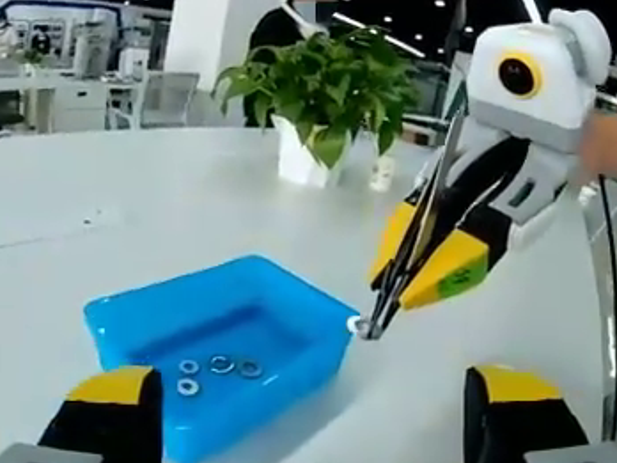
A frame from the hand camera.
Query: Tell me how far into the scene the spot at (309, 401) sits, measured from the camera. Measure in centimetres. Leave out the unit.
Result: 25.5
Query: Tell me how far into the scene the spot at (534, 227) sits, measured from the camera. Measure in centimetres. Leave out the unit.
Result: 16.9
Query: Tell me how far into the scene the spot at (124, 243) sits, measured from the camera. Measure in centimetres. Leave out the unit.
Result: 40.5
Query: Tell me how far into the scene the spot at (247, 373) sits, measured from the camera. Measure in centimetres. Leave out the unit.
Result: 26.3
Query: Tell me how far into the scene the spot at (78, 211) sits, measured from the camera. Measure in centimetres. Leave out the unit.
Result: 45.1
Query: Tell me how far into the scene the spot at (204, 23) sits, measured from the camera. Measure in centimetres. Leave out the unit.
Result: 297.3
